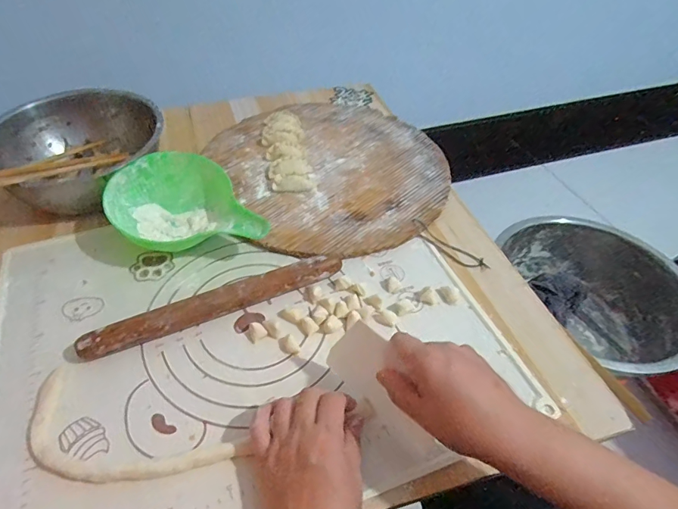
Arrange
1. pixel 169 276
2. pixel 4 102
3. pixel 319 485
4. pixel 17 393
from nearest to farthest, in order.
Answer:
pixel 319 485 → pixel 17 393 → pixel 169 276 → pixel 4 102

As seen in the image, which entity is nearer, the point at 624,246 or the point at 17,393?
the point at 17,393

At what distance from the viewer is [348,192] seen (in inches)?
23.53

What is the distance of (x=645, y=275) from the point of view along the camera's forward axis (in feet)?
2.35

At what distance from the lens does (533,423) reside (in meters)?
0.30

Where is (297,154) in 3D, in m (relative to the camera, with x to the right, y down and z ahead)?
(-0.061, -0.144, 0.626)

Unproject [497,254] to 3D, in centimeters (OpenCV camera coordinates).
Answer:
(19.2, -0.1, 54.2)

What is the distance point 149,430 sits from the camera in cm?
37.4

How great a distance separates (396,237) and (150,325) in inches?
11.71

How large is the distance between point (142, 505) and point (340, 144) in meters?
0.53

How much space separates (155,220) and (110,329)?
0.570 ft

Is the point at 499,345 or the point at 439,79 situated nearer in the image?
the point at 499,345

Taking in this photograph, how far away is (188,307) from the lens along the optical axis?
436 mm

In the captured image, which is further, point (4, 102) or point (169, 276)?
point (4, 102)

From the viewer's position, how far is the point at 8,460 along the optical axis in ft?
1.14

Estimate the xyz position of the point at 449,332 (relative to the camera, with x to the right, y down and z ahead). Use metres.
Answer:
(0.115, 0.081, 0.464)

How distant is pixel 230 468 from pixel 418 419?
163 millimetres

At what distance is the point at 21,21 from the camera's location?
33.93 inches

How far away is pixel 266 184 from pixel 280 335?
9.32 inches

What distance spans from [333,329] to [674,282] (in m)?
0.56

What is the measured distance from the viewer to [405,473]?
1.214 feet

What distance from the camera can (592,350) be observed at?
27.80 inches

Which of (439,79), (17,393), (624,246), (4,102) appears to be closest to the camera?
(17,393)
